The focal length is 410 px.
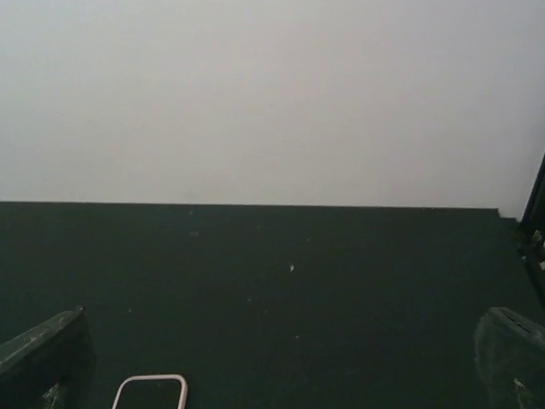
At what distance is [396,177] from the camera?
630 mm

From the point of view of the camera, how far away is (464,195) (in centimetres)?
63.1

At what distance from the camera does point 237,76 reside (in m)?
0.571

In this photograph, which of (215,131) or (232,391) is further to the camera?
(215,131)

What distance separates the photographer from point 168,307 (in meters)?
0.551

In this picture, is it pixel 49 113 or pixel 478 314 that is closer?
pixel 478 314

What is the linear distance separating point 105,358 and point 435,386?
0.379 metres

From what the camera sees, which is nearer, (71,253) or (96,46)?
(96,46)

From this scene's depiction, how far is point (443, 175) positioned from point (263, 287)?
0.320m

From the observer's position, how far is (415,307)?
1.669 feet

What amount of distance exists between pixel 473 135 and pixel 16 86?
70.1 centimetres

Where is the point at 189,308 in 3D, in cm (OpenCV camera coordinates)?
(-11.0, 13.8, 54.5)

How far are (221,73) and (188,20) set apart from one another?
8.2cm

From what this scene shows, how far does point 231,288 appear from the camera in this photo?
56.4 cm

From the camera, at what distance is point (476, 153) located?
1.925ft

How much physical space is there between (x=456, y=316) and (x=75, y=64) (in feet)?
2.062

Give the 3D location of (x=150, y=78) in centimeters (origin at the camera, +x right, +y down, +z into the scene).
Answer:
(-17.9, -18.6, 59.3)

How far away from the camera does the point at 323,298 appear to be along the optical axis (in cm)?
53.6

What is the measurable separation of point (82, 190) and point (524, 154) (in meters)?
0.732

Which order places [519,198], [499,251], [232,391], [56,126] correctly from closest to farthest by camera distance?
[232,391], [499,251], [519,198], [56,126]

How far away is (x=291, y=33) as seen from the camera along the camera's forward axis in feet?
1.727

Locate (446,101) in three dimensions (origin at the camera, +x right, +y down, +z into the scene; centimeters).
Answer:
(23.7, -14.1, 54.9)

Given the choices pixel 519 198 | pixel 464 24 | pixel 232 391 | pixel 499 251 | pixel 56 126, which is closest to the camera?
pixel 232 391
